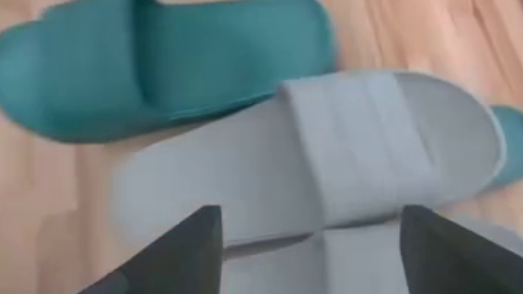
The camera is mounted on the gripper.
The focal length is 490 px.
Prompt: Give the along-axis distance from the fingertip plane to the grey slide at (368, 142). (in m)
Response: Approx. 0.176 metres.

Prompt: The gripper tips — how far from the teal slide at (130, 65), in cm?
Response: Approx. 23.8 centimetres.

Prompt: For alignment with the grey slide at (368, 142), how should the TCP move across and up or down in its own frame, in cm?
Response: Right by 4.7 centimetres, down by 4.9 centimetres.

